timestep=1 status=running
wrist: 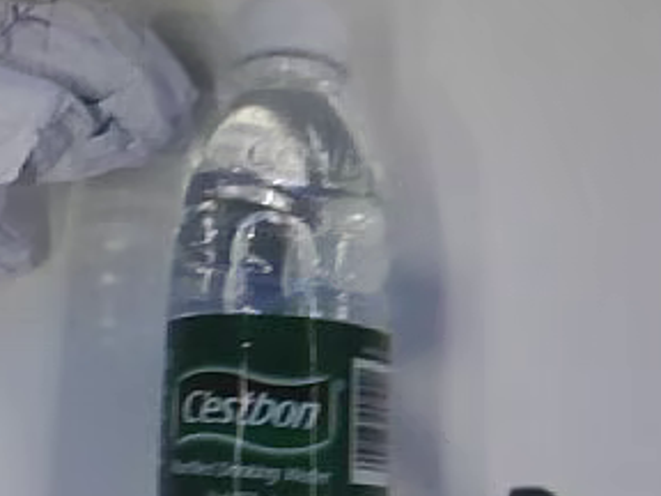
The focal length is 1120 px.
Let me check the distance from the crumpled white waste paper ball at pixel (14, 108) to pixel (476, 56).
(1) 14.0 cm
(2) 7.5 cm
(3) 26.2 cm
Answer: (1) 14.0 cm
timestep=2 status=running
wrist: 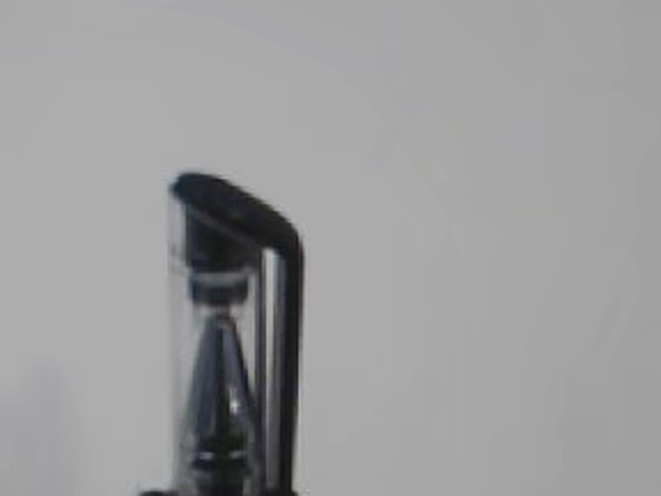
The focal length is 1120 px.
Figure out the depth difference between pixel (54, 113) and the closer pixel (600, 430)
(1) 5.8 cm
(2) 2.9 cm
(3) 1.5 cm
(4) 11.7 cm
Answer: (4) 11.7 cm
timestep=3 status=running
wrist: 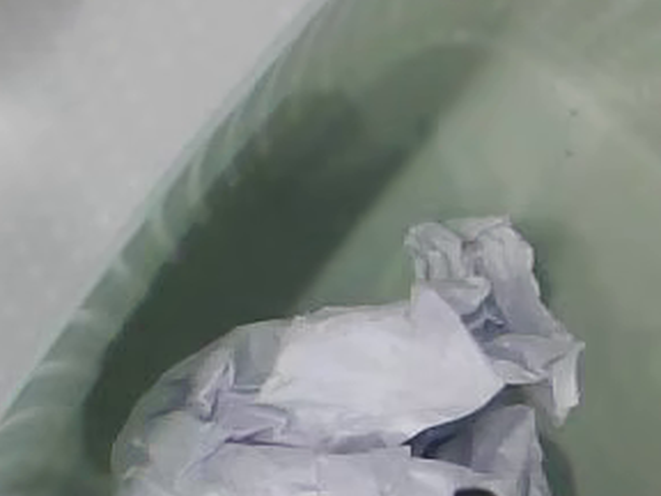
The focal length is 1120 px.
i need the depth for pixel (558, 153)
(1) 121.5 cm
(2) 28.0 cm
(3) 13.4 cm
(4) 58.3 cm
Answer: (2) 28.0 cm
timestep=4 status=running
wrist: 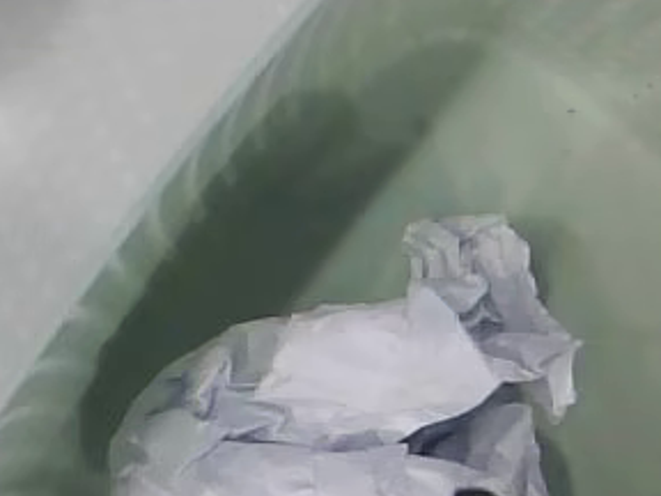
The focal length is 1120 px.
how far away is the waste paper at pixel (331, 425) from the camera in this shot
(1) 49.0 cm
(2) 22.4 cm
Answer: (2) 22.4 cm
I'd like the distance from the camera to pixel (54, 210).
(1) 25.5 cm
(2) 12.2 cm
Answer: (1) 25.5 cm
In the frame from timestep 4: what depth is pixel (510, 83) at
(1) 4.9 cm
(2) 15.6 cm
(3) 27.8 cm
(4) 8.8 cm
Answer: (3) 27.8 cm
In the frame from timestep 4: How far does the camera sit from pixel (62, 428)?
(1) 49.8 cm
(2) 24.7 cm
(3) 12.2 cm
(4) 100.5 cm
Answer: (2) 24.7 cm
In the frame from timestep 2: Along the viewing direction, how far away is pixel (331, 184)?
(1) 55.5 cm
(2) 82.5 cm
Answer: (1) 55.5 cm
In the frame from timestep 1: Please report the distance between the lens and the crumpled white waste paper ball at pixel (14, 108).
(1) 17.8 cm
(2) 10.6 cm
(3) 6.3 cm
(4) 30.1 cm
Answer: (4) 30.1 cm
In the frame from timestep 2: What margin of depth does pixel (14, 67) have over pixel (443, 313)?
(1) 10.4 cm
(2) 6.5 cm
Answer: (1) 10.4 cm
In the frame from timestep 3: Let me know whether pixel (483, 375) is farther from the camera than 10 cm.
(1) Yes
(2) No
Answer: (1) Yes
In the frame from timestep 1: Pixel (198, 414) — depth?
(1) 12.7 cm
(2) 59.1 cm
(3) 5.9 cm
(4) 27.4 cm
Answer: (4) 27.4 cm
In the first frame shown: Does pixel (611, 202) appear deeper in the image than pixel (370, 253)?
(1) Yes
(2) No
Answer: (1) Yes
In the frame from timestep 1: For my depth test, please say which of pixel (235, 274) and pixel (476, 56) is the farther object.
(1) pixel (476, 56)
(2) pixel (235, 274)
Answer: (1) pixel (476, 56)
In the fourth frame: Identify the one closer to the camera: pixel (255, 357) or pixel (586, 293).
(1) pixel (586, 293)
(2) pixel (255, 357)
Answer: (2) pixel (255, 357)
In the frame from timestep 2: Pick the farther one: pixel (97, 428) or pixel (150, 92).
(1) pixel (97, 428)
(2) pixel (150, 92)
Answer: (2) pixel (150, 92)
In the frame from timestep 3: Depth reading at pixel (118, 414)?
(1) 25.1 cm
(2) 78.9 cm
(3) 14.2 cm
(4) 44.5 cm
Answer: (1) 25.1 cm
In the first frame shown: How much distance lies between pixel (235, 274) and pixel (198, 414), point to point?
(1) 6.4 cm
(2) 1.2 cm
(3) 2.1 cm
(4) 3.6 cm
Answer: (4) 3.6 cm
